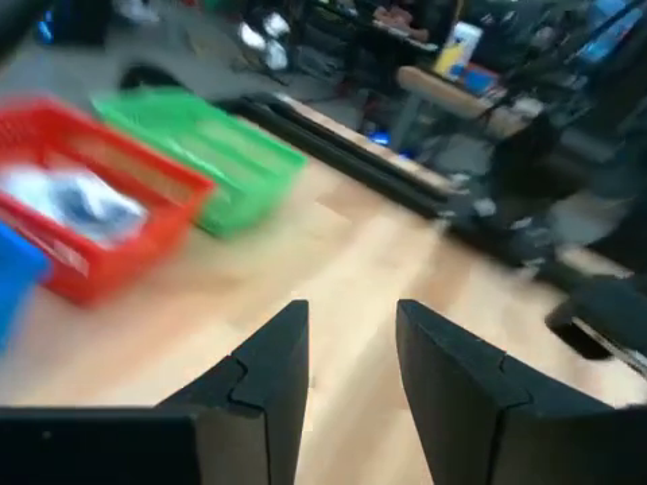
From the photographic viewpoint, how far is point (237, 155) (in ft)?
1.408

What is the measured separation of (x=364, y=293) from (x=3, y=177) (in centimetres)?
27.3

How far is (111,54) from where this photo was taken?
10.834 ft

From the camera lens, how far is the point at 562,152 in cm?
43.2

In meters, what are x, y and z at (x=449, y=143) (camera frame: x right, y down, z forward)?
(0.833, -0.655, 2.907)

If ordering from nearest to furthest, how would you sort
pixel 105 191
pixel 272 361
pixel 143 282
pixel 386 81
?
pixel 272 361 → pixel 143 282 → pixel 105 191 → pixel 386 81

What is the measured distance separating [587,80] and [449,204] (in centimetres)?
19.0

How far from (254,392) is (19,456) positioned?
3.1cm

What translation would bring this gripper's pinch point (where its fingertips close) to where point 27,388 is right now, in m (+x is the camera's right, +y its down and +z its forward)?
(-0.147, 0.048, 0.090)

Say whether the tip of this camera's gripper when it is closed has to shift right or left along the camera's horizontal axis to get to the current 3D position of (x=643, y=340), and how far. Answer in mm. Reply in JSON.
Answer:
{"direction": "right", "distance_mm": 138}

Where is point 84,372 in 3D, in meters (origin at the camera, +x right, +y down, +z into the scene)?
(-0.121, 0.066, 0.216)

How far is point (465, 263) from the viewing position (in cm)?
47.8

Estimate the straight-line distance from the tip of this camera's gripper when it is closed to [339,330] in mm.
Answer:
208

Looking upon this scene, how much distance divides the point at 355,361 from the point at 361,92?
3.959 meters

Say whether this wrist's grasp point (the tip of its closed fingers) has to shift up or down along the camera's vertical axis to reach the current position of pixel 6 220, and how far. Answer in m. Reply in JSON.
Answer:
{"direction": "up", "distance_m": 0.032}

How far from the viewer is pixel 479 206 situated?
53.1 centimetres

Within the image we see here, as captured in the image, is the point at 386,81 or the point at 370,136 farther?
the point at 386,81

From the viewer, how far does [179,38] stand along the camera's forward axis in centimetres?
415.8

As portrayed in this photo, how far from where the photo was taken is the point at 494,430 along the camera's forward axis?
61 mm

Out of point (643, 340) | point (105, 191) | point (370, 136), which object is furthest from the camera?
point (370, 136)

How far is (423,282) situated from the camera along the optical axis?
0.412 metres

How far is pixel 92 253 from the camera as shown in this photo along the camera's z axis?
21.5cm

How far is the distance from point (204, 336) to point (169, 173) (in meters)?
0.121

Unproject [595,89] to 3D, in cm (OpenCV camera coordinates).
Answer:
(25.5, -14.4, 41.3)

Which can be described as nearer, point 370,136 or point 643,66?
point 643,66

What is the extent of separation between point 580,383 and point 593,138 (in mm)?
232

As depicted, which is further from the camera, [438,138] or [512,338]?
[438,138]
